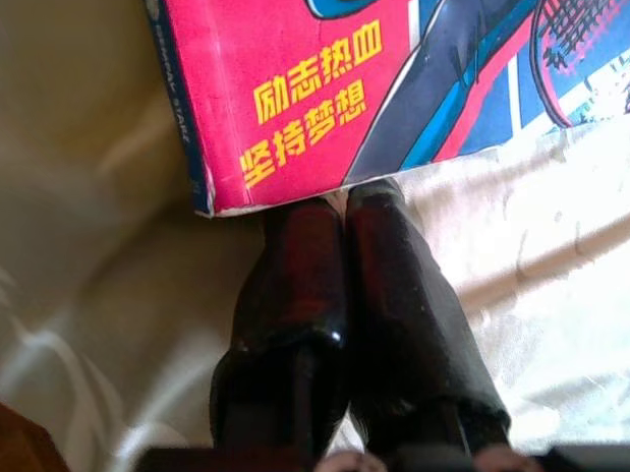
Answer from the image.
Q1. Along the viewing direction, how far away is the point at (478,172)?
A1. Roughly 3.9 in.

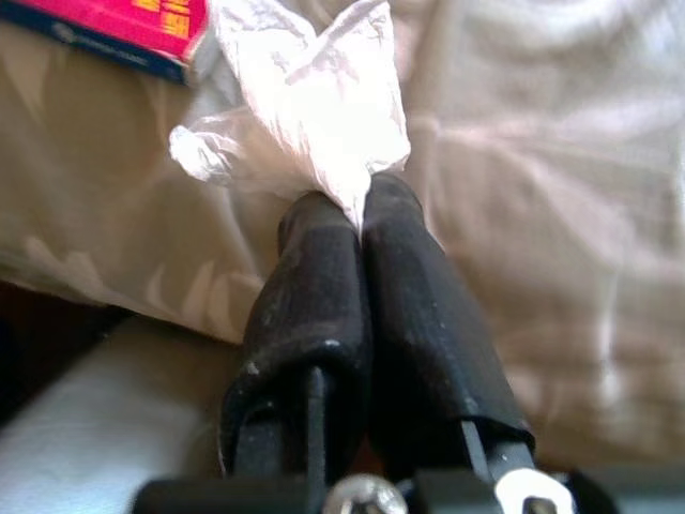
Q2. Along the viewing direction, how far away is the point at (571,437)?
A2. Roughly 6.3 in.

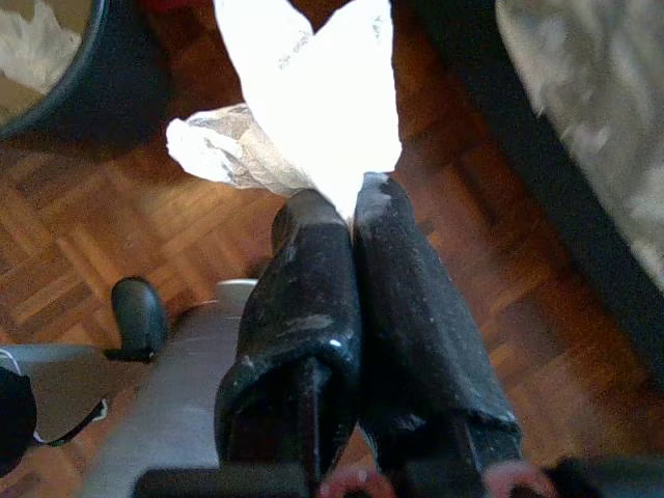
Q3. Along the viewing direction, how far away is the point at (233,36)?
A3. Roughly 3.0 in.

